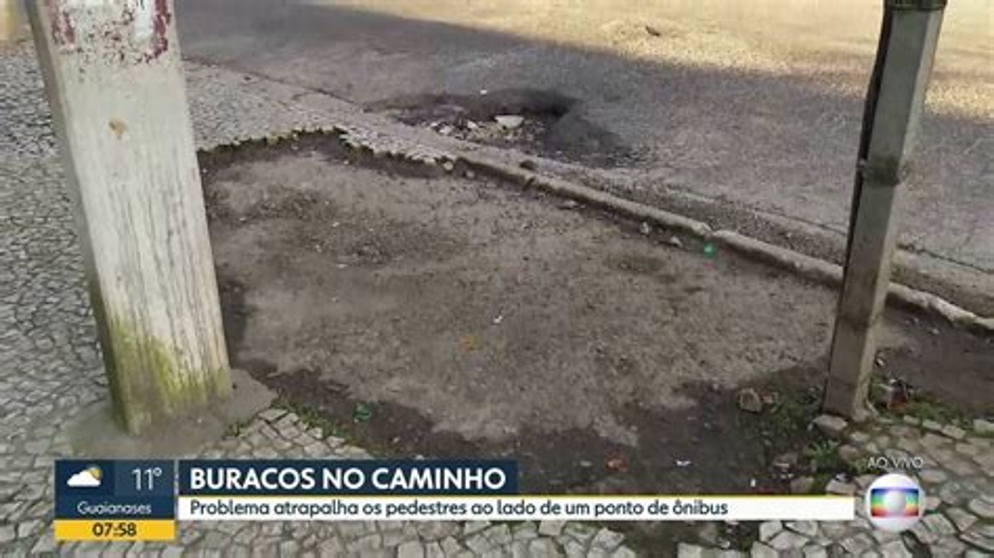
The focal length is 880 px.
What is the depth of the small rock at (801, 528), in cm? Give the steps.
Edges: (785, 526), (818, 526)
Real span ≈ 11.0 cm
Apparent span = 818 - 785 = 33 px
Depth = focal length × real span / apparent span = 880 × 11.0 / 33 = 293.3 cm
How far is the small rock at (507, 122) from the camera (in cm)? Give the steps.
Edges: (494, 118), (524, 118)
Real span ≈ 25.0 cm
Apparent span = 524 - 494 = 30 px
Depth = focal length × real span / apparent span = 880 × 25.0 / 30 = 733.3 cm
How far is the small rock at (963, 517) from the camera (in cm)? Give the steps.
Edges: (948, 507), (966, 529)
Real span ≈ 9.2 cm
Apparent span = √((966 - 948)² + (529 - 507)²) = 28 px
Depth = focal length × real span / apparent span = 880 × 9.2 / 28 = 289.1 cm
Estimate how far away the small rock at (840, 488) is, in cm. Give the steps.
Edges: (825, 486), (855, 488)
Real span ≈ 10.4 cm
Apparent span = √((855 - 825)² + (488 - 486)²) = 30 px
Depth = focal length × real span / apparent span = 880 × 10.4 / 30 = 305.1 cm
